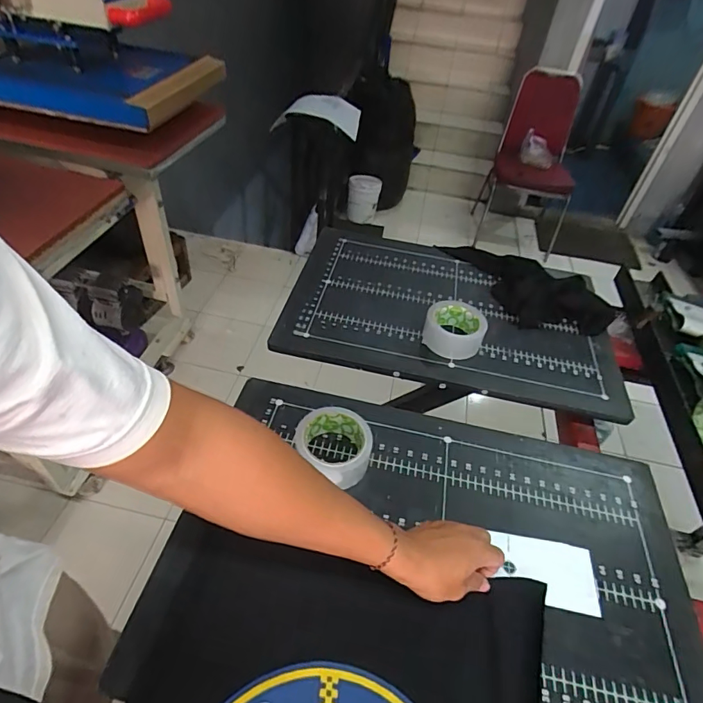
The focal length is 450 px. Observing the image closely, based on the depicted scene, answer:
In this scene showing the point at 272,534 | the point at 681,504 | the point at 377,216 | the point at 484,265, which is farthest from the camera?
the point at 377,216

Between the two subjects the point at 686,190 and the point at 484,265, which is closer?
the point at 484,265

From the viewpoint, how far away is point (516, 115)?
1793 mm

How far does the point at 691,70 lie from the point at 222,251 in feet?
7.20

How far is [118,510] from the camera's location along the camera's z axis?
1.31m

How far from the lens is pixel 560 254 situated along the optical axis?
2.21 m

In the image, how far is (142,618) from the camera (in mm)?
455

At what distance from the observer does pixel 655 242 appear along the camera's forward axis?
207.5cm

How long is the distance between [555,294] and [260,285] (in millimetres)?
1511

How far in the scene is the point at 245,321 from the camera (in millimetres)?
1945

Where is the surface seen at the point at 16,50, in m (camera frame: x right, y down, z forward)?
(-0.758, -0.680, 1.012)

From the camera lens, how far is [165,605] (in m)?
0.46

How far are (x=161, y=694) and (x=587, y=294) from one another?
0.83 metres

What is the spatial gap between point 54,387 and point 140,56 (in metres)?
1.25

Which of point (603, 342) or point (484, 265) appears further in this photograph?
point (484, 265)

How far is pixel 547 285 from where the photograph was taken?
2.706 ft

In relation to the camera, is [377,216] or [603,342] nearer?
[603,342]

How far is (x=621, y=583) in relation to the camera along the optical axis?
0.51 m

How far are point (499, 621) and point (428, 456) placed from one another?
204 millimetres

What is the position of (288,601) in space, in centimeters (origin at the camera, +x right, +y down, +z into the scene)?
(-6.8, 26.9, 48.1)

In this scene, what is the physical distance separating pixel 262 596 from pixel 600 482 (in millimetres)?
451

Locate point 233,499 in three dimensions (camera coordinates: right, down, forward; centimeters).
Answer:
(-9.1, 11.4, 34.3)

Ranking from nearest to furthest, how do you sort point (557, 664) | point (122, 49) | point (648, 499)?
point (557, 664) → point (648, 499) → point (122, 49)
